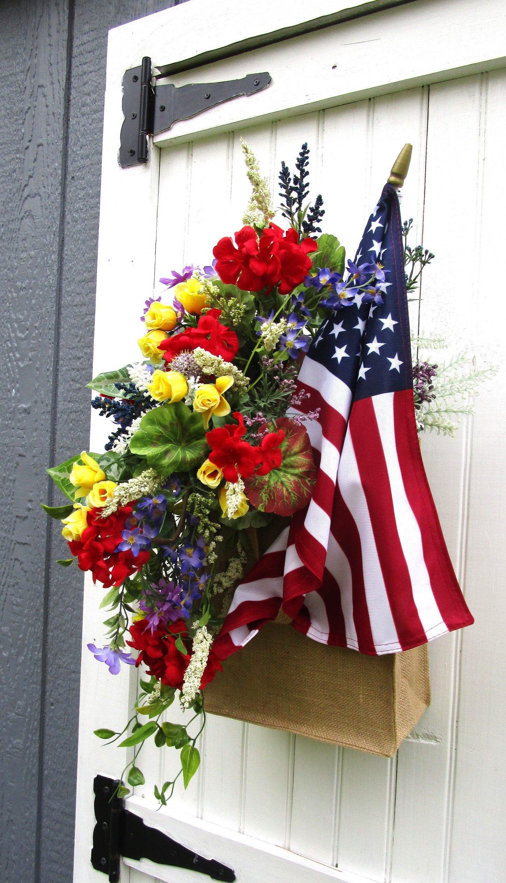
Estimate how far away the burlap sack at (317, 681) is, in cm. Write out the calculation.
Edge pixels: (217, 673), (426, 707)
True size ≈ 28.2 cm
Size in the image = sqrt((426 - 217)^2 + (707 - 673)^2) = 212 px
Focal length ≈ 590 px
Distance from the camera = focal length * true size / size in the image = 590 * 28.2 / 212 = 78.5 cm
